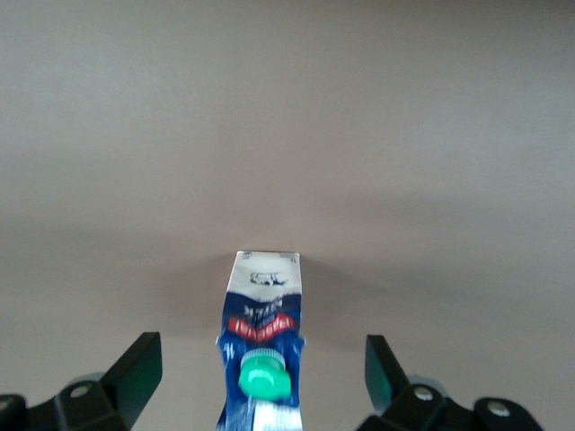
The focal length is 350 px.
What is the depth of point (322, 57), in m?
0.37
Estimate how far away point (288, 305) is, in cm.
29.1
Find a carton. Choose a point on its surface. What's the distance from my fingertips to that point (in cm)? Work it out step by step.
Where the fingertips would meet: at (266, 343), depth ≈ 16.4 cm
Carton: at (260, 359), depth ≈ 23.5 cm
Forward = object depth - fingertip depth = 23.5 - 16.4 = 7.1 cm
Right of the fingertips ≈ -0.9 cm
Down from the fingertips ≈ 3.7 cm
Total distance = sqrt(forward^2 + right^2 + down^2) = sqrt(7.1^2 + (-0.9)^2 + 3.7^2) = 8.1 cm
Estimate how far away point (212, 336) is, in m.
0.44
